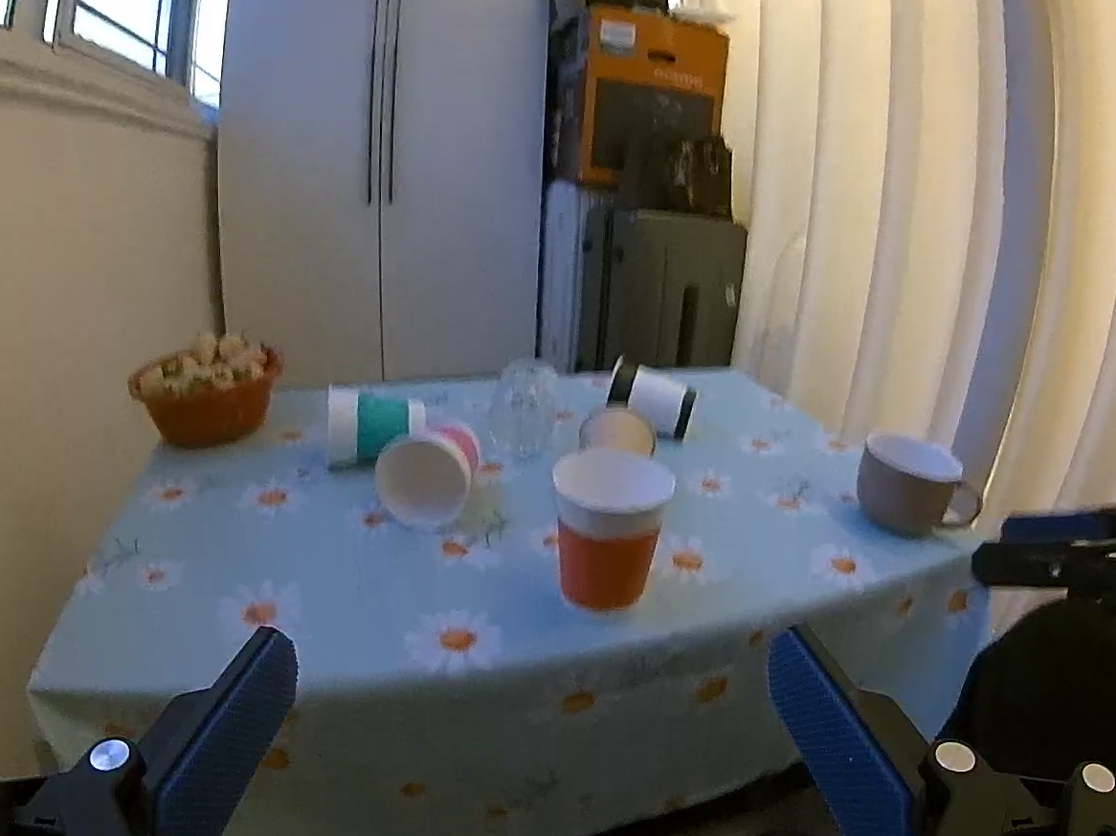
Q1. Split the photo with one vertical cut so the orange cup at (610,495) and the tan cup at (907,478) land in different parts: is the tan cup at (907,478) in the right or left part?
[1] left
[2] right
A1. [2] right

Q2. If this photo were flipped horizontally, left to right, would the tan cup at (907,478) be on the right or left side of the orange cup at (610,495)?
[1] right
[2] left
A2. [2] left

